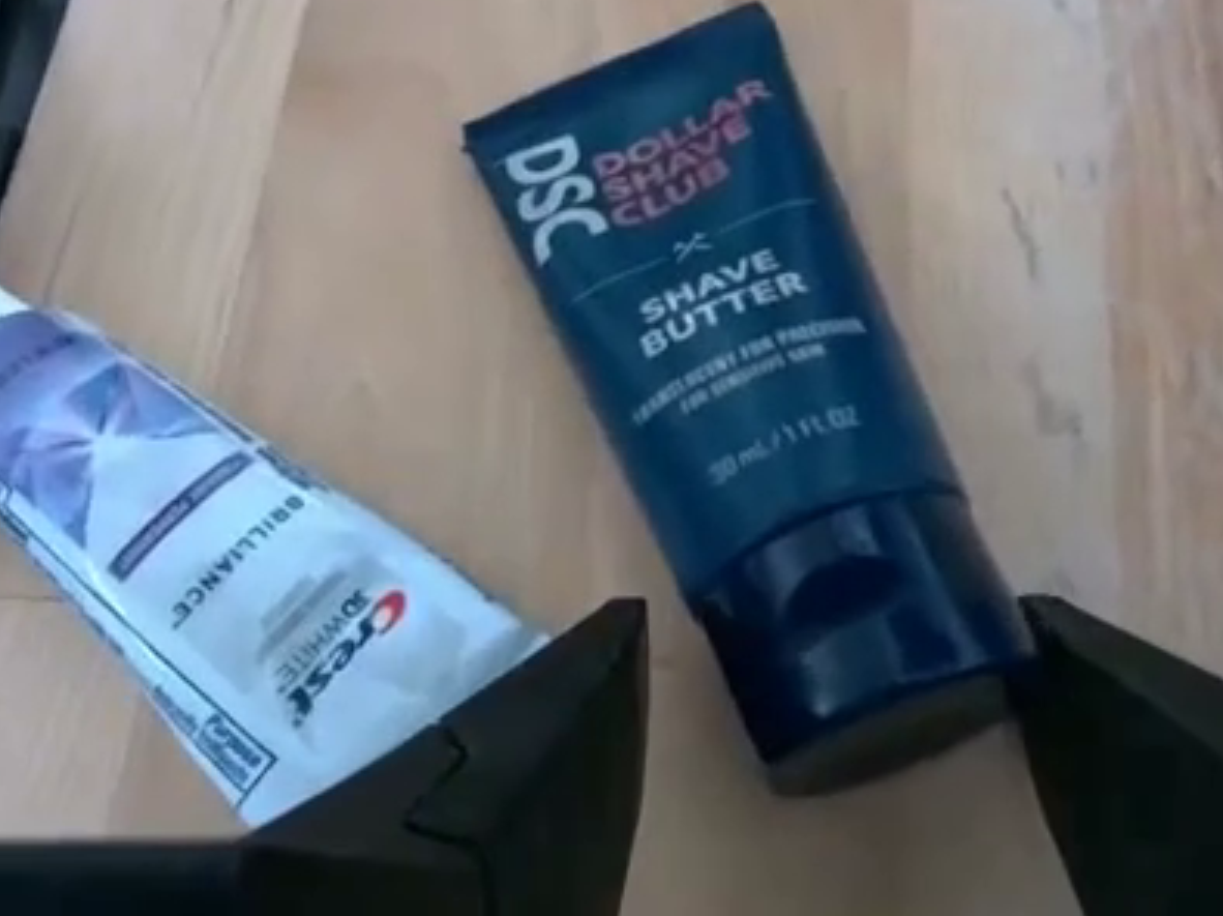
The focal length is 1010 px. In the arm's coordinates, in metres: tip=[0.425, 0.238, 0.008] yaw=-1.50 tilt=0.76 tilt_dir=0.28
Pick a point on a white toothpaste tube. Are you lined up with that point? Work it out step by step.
White toothpaste tube: at (200, 572)
Going straight down, the gripper lands at: (827, 638)
Error right in the picture ~ -0.068 m
Error up in the picture ~ 0.007 m
Picture right, in the arm's axes = (cos(yaw), sin(yaw)) = (cos(-1.50), sin(-1.50)) = (0.071, -0.997)
Picture up, in the arm's axes = (-sin(yaw), cos(yaw)) = (0.997, 0.071)
Move = error right * picture right + error up * picture up = -0.068 * (0.071, -0.997) + 0.007 * (0.997, 0.071) = (0.002, 0.068) m
Target = tip + move = (0.425, 0.238) + (0.002, 0.068) = (0.427, 0.306) m
Length of the move = sqrt(0.002**2 + 0.068**2) = 0.068 m
Lined up (within 0.02 m)? 0.068 >= 0.02, so no
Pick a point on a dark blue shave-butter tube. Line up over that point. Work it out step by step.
Dark blue shave-butter tube: at (724, 336)
Going straight down, the gripper lands at: (827, 638)
Error right in the picture ~ -0.007 m
Error up in the picture ~ 0.027 m
Picture right, in the arm's axes = (cos(yaw), sin(yaw)) = (cos(-1.50), sin(-1.50)) = (0.071, -0.997)
Picture up, in the arm's axes = (-sin(yaw), cos(yaw)) = (0.997, 0.071)
Move = error right * picture right + error up * picture up = -0.007 * (0.071, -0.997) + 0.027 * (0.997, 0.071) = (0.026, 0.009) m
Target = tip + move = (0.425, 0.238) + (0.026, 0.009) = (0.451, 0.247) m
Length of the move = sqrt(0.026**2 + 0.009**2) = 0.028 m
Lined up before moving (within 0.02 m)? 0.028 >= 0.02, so no
